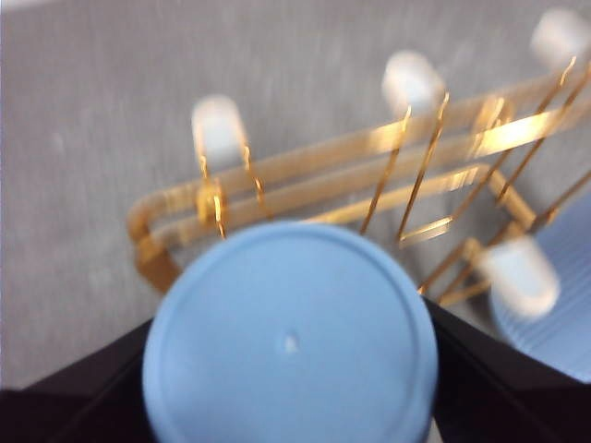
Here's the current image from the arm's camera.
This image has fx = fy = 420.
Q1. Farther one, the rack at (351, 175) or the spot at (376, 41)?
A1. The spot at (376, 41).

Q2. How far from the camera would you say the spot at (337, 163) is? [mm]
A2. 347 mm.

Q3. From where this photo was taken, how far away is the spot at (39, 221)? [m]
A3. 0.332 m.

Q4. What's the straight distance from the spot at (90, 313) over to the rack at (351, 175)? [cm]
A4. 21.9 cm.

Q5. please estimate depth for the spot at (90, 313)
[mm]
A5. 294 mm.

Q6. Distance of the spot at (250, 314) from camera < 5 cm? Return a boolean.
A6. False

